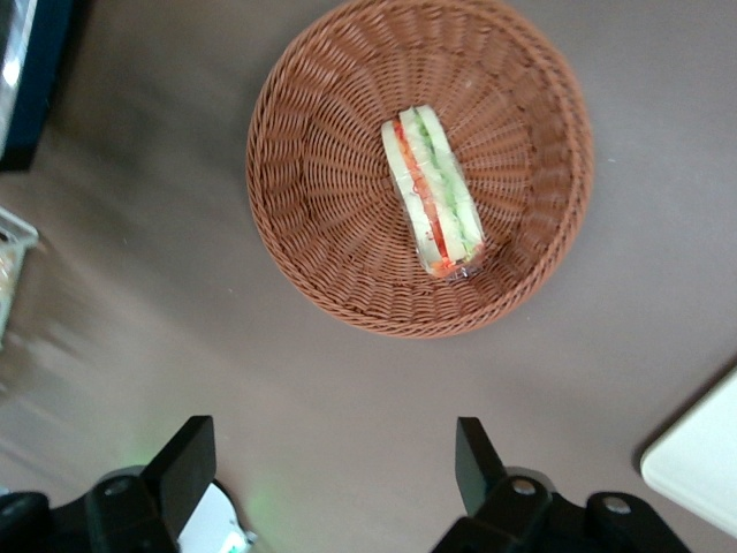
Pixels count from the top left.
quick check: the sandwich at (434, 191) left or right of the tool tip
right
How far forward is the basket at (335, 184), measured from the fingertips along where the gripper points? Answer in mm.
approximately 289 mm
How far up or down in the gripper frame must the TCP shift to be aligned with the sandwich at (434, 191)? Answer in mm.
91 mm up
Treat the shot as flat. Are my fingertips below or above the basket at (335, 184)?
below
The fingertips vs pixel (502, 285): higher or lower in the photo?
lower
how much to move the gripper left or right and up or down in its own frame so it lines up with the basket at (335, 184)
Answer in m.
0.021 m to the left, 0.100 m up
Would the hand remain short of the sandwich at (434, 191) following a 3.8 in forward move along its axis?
yes
